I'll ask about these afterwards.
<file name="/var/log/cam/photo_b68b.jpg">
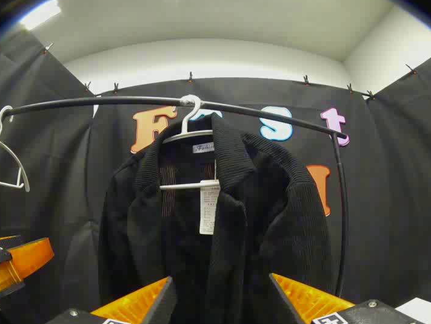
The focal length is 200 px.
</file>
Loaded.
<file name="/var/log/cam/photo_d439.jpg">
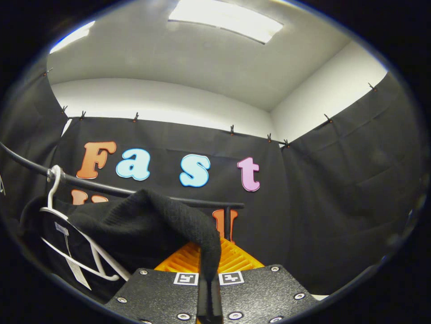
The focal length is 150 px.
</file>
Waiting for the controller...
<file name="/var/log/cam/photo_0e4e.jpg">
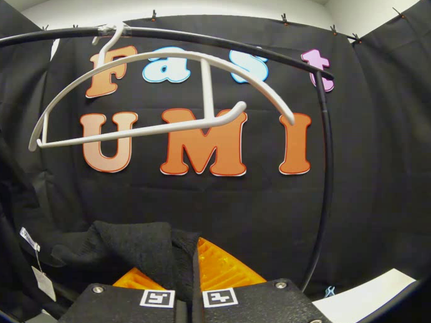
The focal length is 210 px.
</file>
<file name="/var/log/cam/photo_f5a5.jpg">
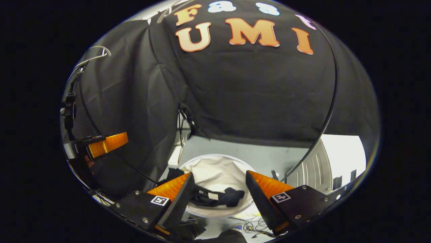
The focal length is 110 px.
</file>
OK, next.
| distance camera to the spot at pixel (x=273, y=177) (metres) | 0.725 |
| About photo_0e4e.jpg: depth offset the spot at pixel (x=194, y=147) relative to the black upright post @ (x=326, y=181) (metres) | 0.538 |
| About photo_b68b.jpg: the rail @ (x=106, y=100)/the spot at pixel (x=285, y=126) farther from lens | spot at pixel (x=285, y=126) |
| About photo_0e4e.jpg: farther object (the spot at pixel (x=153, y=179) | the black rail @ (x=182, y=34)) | spot at pixel (x=153, y=179) |
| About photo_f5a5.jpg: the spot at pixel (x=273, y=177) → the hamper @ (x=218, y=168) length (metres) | 0.598 |
